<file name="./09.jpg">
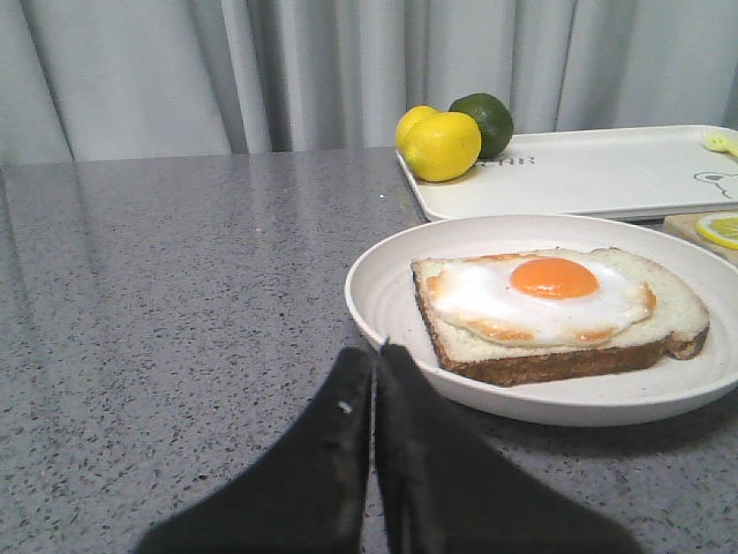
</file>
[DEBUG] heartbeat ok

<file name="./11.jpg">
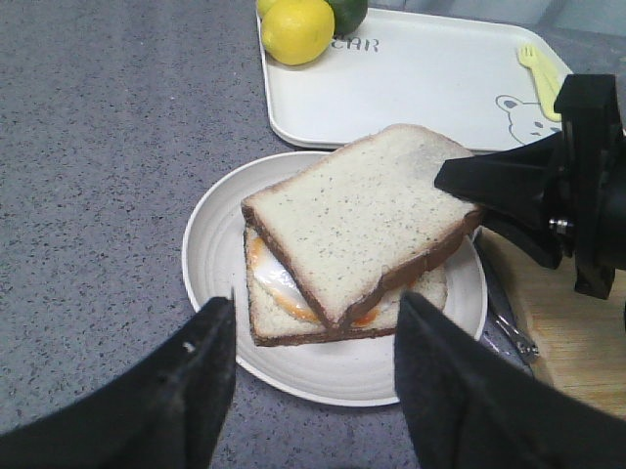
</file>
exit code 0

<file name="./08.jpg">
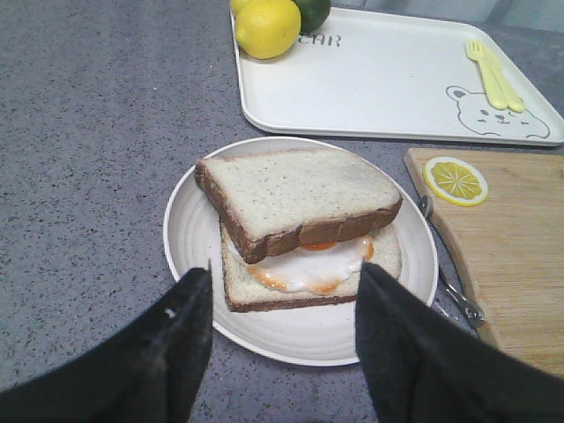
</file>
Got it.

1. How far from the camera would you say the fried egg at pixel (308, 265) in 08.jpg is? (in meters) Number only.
0.300
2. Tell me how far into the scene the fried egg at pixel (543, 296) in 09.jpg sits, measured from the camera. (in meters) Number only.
0.274
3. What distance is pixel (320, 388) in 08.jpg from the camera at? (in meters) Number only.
0.269
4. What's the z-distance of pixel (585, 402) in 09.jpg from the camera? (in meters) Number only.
0.197
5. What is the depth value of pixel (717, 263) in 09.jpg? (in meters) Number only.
0.297
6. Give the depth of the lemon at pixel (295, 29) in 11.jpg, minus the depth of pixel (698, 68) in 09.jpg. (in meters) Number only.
-0.256
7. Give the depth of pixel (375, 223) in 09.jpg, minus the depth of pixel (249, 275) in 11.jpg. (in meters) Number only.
0.154
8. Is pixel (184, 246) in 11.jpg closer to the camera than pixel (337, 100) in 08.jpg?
Yes.
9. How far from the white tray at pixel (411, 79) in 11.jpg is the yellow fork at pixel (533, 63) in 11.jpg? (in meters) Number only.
0.178
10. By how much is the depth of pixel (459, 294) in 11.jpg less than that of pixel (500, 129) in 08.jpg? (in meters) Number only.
0.166
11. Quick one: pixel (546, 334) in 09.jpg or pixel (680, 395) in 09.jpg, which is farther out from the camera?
pixel (546, 334) in 09.jpg
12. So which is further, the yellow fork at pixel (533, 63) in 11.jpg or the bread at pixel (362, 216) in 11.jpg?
yellow fork
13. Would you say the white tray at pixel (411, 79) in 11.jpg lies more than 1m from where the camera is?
No.
